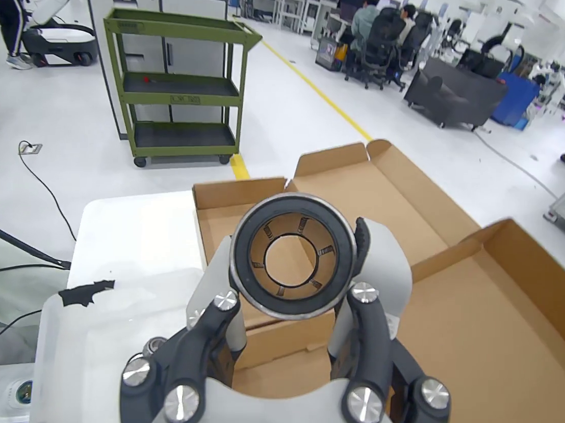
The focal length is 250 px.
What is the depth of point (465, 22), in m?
2.73
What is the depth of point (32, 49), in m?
2.02
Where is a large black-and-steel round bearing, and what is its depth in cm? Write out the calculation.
Location: (331, 226)
Endpoints: (230, 247), (354, 265)
Size in the image = √((354 - 230)² + (265 - 247)²) = 125 px
Physical size ≈ 5.1 cm
Depth = focal length × physical size / size in the image = 250 × 5.1 / 125 = 10.2 cm
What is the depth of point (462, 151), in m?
2.53
